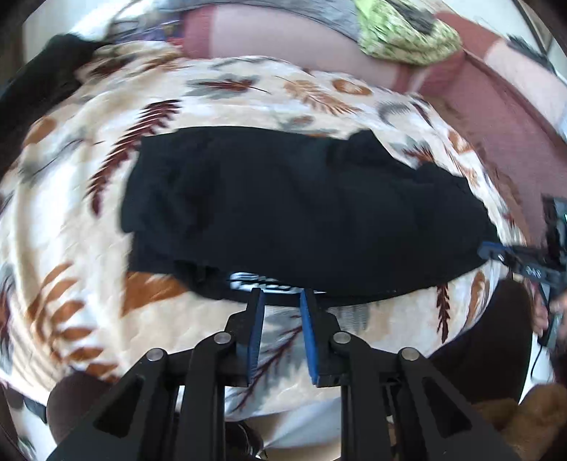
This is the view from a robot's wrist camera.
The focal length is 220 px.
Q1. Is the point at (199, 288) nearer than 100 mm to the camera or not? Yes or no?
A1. No.

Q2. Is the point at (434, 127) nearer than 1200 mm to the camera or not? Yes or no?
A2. Yes.

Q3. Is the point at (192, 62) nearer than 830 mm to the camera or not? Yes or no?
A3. Yes.

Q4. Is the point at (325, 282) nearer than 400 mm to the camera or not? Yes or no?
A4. Yes.

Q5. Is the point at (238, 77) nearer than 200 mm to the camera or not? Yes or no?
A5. No.

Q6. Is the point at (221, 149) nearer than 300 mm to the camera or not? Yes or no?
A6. Yes.

